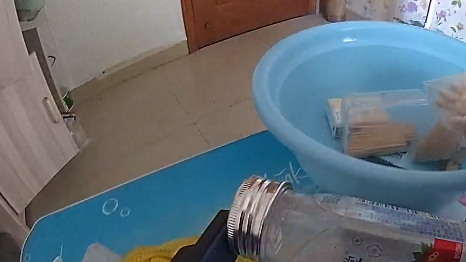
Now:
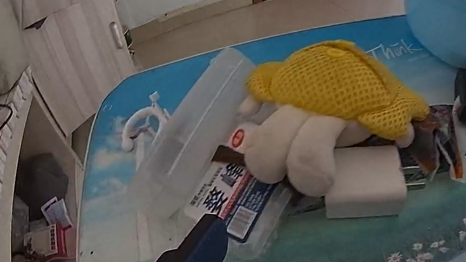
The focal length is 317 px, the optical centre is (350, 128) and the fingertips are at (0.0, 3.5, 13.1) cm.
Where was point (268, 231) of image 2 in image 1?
out of view
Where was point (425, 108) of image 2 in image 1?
out of view
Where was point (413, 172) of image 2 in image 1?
out of view
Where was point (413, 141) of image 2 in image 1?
out of view
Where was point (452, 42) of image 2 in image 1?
[331, 185]
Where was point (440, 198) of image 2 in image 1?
out of view
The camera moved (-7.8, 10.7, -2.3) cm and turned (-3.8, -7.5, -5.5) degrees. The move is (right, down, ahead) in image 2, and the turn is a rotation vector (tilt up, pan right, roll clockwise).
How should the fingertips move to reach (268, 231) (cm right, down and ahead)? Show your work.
Match in image 1: out of view, so can't triangulate
Estimated depth ≈ 14.9 cm
Right of the camera ≈ -4.1 cm
Down from the camera ≈ 5.2 cm
From the fingertips = (right, down, depth) - fingertips = (-4.1, 5.2, 14.9) - (0.0, 3.5, 13.1) = (-4.1, 1.7, 1.8) cm
Between the fingers? no
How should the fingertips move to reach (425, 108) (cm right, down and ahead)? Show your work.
Match in image 1: out of view, so can't triangulate
Estimated depth ≈ 19.5 cm
Right of the camera = (x - centre x) · depth / focal length = (425 - 350) · 19.5 / 317 = 4.6 cm
Down from the camera = (y - centre y) · depth / focal length = (108 - 128) · 19.5 / 317 = -1.2 cm
From the fingertips = (right, down, depth) - fingertips = (4.6, -1.2, 19.5) - (0.0, 3.5, 13.1) = (4.6, -4.7, 6.4) cm
Between the fingers? no
